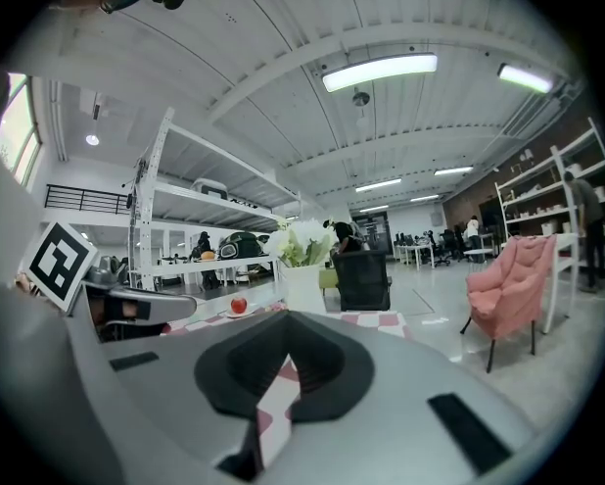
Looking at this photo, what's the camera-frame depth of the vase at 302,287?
27.6 cm

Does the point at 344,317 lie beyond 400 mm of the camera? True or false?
true

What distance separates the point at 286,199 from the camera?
215.5 cm

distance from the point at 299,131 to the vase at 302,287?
252.5 cm

